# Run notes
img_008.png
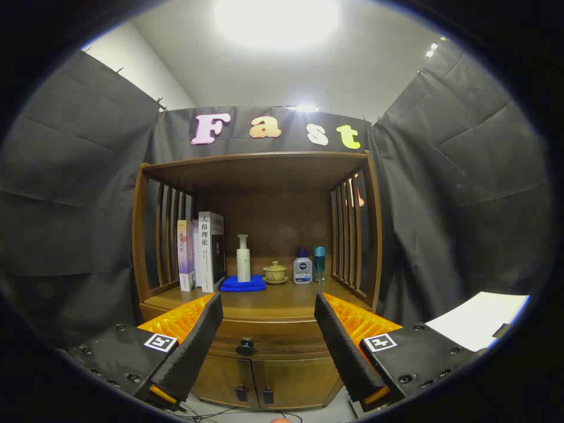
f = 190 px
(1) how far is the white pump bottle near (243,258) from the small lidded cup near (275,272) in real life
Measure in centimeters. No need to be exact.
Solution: Approx. 11 cm.
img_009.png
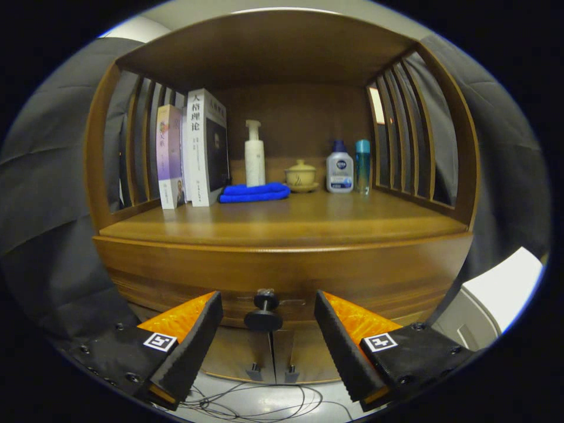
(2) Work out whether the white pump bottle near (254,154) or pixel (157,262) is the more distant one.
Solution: The white pump bottle near (254,154).
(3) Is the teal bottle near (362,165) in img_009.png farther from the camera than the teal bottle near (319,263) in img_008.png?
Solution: Nope.
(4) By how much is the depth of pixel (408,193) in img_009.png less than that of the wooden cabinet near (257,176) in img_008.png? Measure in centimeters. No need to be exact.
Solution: 19 cm.
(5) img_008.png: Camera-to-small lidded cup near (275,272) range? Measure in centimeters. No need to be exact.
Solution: Approx. 58 cm.
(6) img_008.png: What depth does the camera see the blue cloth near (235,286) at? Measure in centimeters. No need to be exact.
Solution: Approx. 51 cm.
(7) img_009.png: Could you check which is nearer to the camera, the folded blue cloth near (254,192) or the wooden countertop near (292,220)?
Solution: The wooden countertop.
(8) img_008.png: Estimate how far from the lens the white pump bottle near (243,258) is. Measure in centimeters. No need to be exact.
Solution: Approx. 58 cm.
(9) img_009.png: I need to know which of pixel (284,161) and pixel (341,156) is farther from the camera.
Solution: Pixel (284,161).
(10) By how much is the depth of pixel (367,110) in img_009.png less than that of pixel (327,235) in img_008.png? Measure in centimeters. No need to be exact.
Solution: 26 cm.
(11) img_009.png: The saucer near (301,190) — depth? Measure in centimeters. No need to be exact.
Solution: Approx. 42 cm.
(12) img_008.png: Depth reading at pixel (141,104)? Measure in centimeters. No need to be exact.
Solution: Approx. 89 cm.
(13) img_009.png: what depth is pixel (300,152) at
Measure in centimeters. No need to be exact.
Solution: Approx. 48 cm.
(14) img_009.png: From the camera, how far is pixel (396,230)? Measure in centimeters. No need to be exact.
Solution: Approx. 18 cm.
